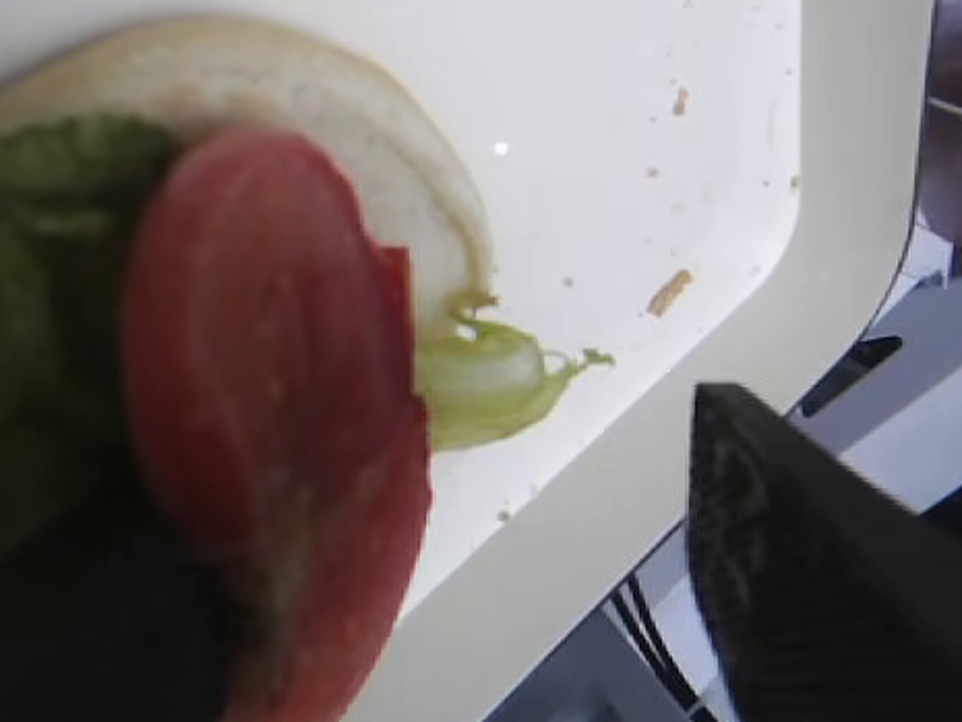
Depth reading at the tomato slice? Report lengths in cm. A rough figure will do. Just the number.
10
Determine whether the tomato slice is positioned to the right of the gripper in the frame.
no
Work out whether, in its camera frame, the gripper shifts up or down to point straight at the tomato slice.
up
